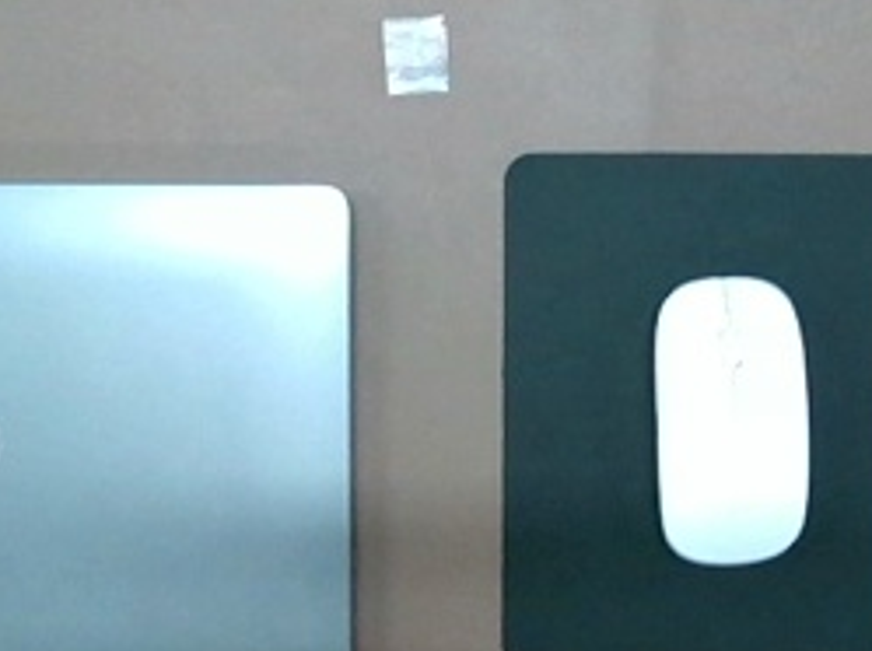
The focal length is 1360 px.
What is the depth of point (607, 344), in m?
0.536
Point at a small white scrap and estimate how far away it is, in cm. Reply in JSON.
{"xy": [418, 68], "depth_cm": 52.7}
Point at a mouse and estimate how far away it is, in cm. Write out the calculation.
Location: (730, 334)
Edges: (726, 277), (736, 564)
Apparent size = sqrt((736 - 726)^2 + (564 - 277)^2) = 287 px
Physical size: about 11.4 cm
Depth = focal length * physical size / apparent size = 1360 * 11.4 / 287 = 54.0 cm
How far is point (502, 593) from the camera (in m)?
0.545
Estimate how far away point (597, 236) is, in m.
0.532
